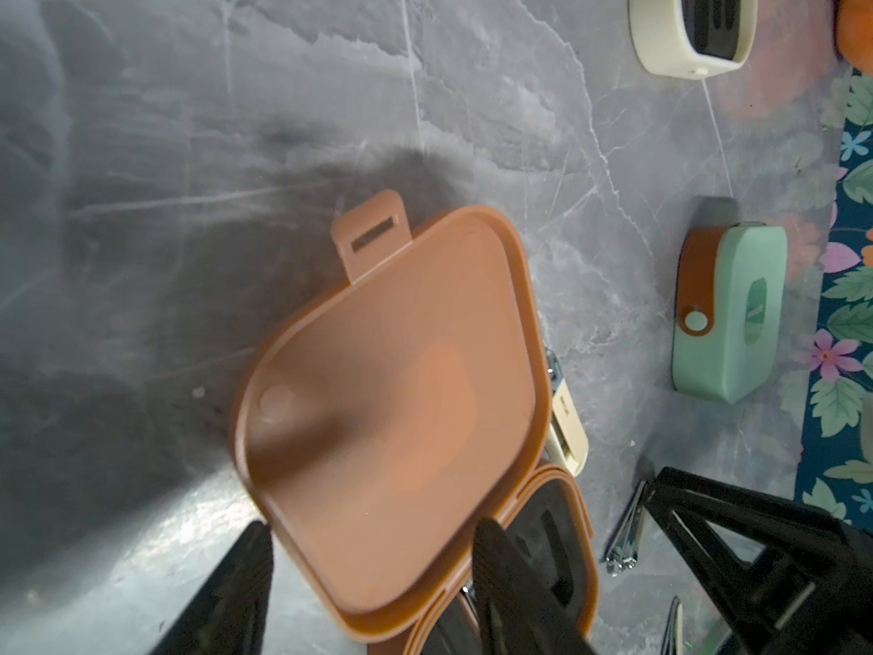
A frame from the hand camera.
<question>how far r the fingers from the mint green case @ (723,360)</question>
<answer>26.2 centimetres</answer>
